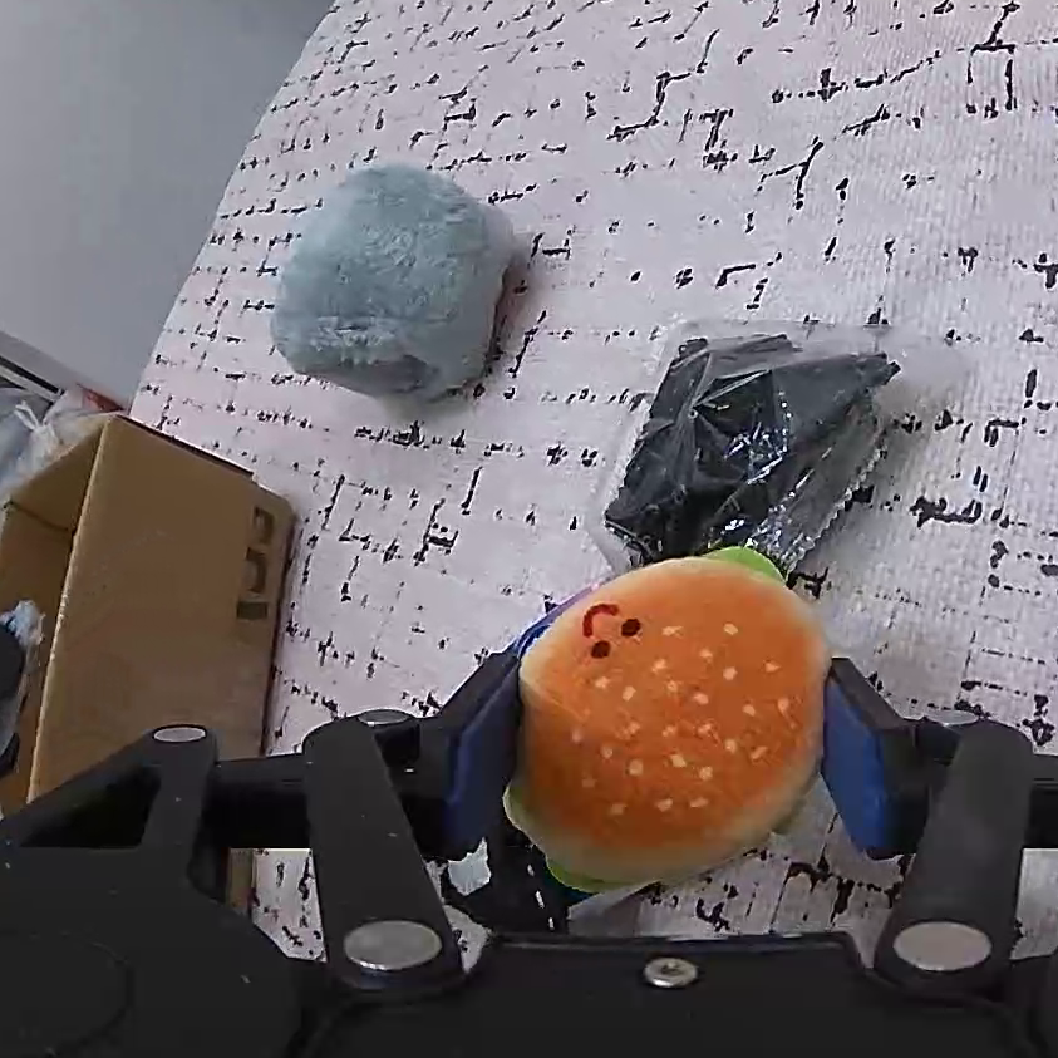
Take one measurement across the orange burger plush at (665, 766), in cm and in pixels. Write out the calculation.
Actual size ≈ 4.4 cm
Edge pixels: (656, 883), (683, 560)
Size in pixels = √((683 − 656)² + (883 − 560)²) = 324 px
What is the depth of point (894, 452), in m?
0.222
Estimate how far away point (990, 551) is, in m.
0.199
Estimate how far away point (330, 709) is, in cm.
32.7
